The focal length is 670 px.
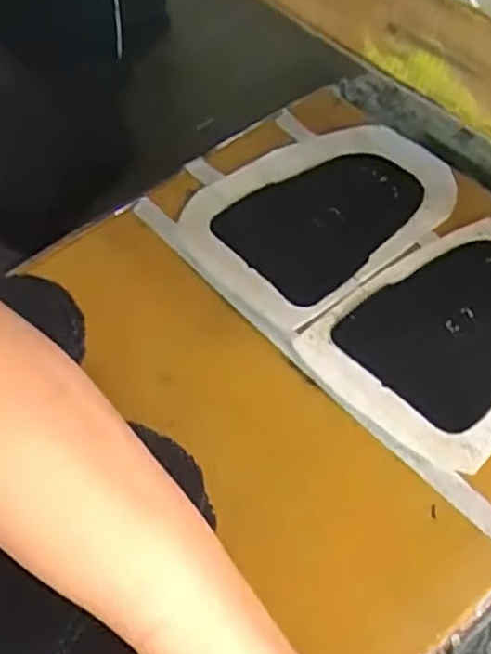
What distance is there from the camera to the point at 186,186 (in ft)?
1.69

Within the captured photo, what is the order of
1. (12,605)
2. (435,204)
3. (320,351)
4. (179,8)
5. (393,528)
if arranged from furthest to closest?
(179,8) → (435,204) → (320,351) → (393,528) → (12,605)

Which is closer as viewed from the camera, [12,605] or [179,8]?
[12,605]

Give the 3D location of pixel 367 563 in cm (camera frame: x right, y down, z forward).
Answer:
(6.4, 12.4, 34.0)

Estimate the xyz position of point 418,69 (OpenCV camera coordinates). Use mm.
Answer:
(59, -86, 235)

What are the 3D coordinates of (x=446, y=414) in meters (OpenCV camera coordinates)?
(0.117, 0.051, 0.382)

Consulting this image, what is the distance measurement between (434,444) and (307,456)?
0.07m

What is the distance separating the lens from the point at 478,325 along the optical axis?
0.42 m

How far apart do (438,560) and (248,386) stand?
0.15 m

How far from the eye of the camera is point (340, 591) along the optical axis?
33.3cm

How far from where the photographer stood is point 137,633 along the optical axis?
9.09 inches

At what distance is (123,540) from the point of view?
0.23m

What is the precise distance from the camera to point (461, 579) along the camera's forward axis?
1.073 feet

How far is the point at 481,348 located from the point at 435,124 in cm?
23.7

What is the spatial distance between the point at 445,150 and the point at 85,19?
0.33 m

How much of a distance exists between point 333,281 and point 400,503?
0.16m

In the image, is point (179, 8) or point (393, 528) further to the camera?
point (179, 8)

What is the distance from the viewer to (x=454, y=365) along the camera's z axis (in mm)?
402

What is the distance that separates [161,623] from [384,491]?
171mm

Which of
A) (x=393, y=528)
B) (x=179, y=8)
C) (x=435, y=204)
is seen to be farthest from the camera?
(x=179, y=8)

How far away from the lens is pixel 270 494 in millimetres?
372

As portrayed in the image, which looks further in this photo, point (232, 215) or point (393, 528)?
point (232, 215)

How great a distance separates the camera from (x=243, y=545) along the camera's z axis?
1.181 ft
